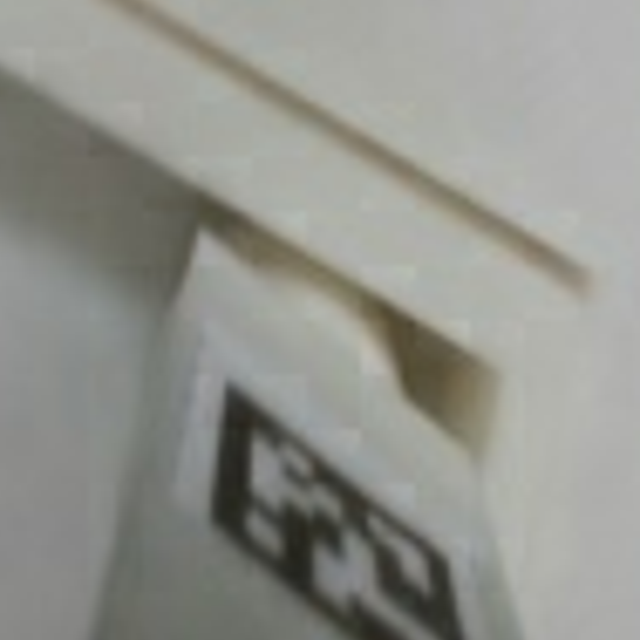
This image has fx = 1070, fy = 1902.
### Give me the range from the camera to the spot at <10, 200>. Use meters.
0.134

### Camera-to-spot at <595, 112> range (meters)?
0.110

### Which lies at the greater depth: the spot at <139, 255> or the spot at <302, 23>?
spot at <139, 255>

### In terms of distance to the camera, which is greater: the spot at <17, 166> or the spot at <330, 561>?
spot at <17, 166>

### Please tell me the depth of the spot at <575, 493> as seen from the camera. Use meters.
0.115

